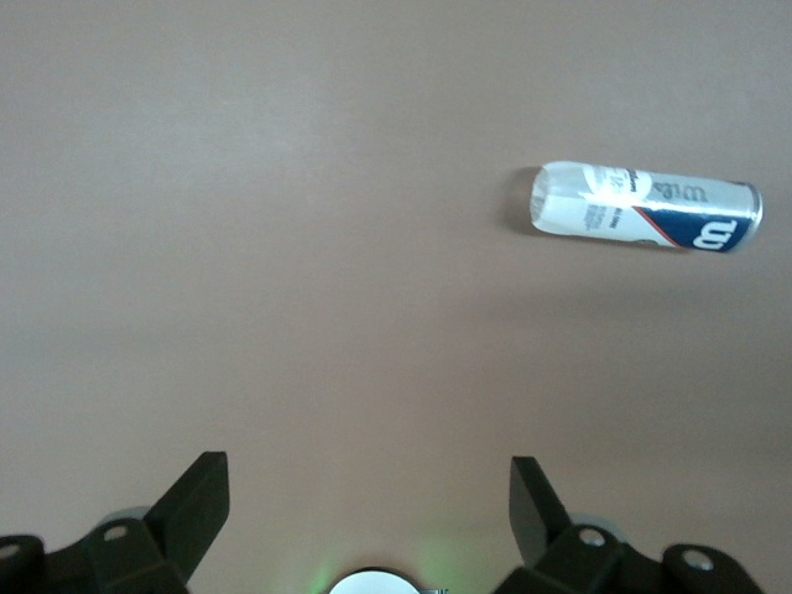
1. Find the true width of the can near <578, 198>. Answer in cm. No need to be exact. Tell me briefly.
Width-wise, the can near <578, 198> comes in at 7 centimetres.
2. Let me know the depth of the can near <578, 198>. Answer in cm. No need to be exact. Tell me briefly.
Seen from the camera, the can near <578, 198> lies at a depth of 47 centimetres.
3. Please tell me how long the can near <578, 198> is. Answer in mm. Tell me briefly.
Measured along its longest side, the can near <578, 198> is about 225 millimetres.
